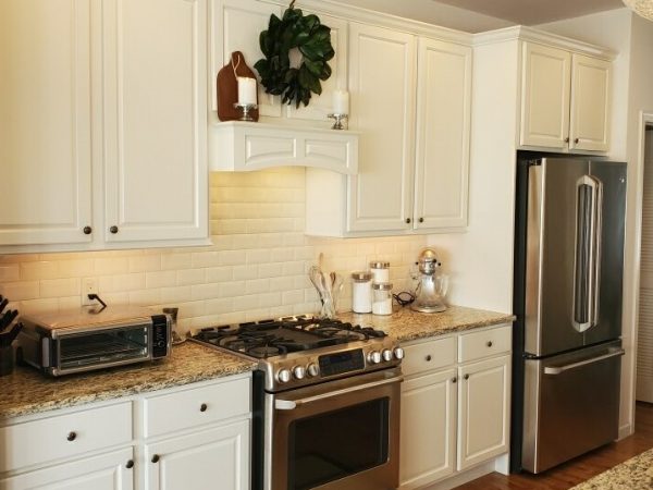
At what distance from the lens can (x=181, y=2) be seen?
284cm

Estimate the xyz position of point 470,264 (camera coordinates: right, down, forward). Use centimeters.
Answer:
(84, 11, 417)

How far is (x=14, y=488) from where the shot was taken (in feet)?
7.38

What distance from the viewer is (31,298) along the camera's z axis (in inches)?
111

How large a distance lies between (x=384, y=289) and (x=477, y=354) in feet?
1.96

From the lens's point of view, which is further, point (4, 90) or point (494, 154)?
point (494, 154)

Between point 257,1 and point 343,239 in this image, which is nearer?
point 257,1

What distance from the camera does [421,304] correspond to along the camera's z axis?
4.06 m

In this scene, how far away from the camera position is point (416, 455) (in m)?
3.56

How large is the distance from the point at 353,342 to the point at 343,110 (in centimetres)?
107

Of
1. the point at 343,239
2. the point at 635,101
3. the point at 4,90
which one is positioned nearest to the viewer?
the point at 4,90

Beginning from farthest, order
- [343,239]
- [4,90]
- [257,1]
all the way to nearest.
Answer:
[343,239] → [257,1] → [4,90]

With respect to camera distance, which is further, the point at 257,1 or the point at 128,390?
the point at 257,1

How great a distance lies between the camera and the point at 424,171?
3.85m

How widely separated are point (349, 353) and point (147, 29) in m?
1.53

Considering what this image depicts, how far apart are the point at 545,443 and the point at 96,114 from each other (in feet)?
9.70

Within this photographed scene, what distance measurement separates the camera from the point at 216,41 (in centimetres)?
296

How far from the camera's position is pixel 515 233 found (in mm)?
3975

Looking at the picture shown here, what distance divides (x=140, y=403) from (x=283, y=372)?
0.56 m

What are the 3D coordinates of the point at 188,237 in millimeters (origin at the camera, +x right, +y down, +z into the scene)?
(-562, -29, 2936)

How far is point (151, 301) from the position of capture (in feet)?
10.5

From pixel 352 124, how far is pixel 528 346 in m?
1.59

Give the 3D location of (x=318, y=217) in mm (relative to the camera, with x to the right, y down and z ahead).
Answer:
(-42, -142, 3674)
